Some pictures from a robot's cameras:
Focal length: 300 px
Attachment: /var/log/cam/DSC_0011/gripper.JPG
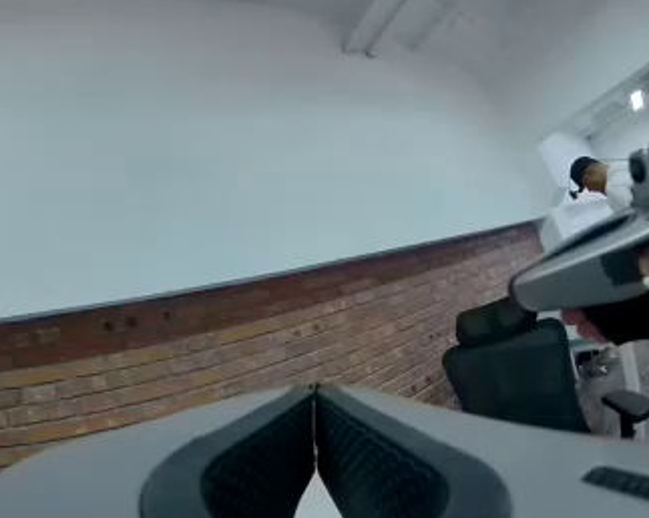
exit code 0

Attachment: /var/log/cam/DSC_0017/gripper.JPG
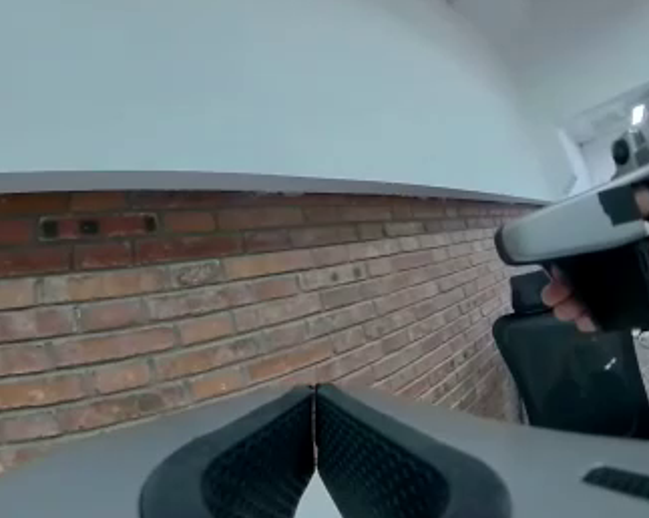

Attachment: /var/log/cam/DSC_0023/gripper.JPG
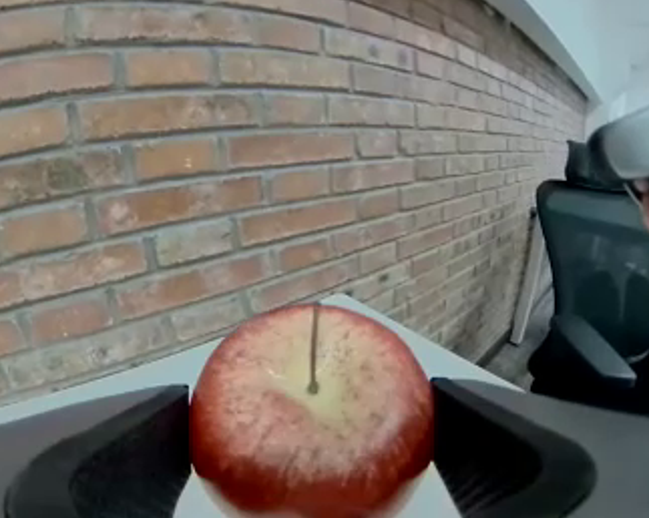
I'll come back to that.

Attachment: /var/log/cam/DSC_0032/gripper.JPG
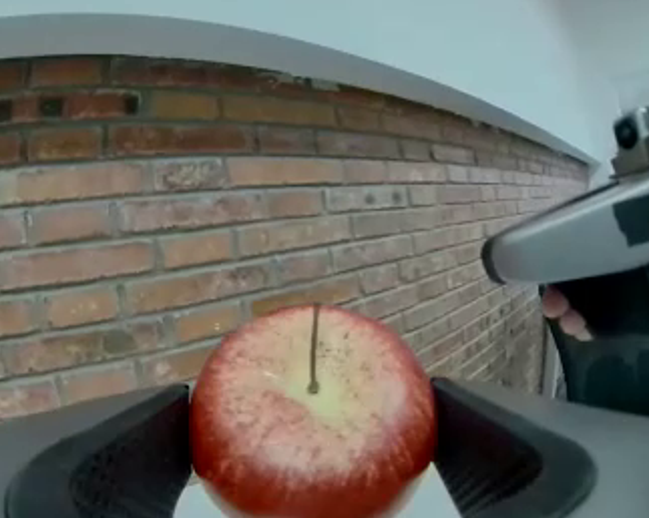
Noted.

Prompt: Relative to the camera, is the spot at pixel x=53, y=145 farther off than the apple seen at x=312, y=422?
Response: yes

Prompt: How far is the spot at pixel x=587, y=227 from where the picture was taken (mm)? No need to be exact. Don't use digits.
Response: ninety-three millimetres

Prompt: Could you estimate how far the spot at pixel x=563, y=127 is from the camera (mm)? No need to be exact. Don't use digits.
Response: one thousand one hundred fifty-eight millimetres

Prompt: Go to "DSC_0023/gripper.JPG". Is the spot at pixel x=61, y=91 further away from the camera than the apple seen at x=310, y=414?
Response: yes

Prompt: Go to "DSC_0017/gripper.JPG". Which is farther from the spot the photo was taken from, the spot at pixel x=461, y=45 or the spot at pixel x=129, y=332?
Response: the spot at pixel x=461, y=45

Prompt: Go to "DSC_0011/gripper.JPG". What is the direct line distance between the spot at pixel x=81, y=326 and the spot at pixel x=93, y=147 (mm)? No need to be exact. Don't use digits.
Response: five hundred seventy-four millimetres

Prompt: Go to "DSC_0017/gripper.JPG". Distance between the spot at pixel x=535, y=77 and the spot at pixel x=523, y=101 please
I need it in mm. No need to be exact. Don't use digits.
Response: two hundred ninety millimetres

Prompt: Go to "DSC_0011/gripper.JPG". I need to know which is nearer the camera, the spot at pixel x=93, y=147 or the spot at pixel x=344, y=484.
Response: the spot at pixel x=344, y=484

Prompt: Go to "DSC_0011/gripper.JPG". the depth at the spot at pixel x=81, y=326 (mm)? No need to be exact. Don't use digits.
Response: seven hundred sixty-four millimetres

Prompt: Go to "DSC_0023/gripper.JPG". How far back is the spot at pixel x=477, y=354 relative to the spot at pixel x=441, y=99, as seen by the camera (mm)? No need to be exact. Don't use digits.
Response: five hundred ninety-three millimetres

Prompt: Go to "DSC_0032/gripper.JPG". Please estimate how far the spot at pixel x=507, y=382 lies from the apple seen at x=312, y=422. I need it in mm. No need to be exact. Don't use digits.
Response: one thousand two hundred ninety-six millimetres

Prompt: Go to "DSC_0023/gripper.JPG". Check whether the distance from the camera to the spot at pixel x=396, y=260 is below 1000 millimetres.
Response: yes

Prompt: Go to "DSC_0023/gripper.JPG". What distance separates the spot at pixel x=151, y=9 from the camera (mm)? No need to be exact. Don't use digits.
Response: two hundred sixty-four millimetres

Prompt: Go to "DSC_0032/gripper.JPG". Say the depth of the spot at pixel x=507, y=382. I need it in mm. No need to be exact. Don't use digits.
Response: one thousand forty-four millimetres

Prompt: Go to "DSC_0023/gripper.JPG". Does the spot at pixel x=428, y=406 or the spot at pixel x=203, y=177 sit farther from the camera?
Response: the spot at pixel x=203, y=177

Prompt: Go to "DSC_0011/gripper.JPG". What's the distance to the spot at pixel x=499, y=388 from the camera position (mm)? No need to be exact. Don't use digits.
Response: one thousand forty-one millimetres

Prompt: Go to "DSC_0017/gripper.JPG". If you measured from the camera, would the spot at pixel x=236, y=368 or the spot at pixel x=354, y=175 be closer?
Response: the spot at pixel x=236, y=368

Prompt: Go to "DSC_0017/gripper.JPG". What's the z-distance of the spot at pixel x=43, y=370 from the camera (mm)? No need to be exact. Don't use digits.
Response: three hundred eighty millimetres

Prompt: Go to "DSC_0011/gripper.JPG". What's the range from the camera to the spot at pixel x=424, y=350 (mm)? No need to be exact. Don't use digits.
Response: one thousand four hundred three millimetres

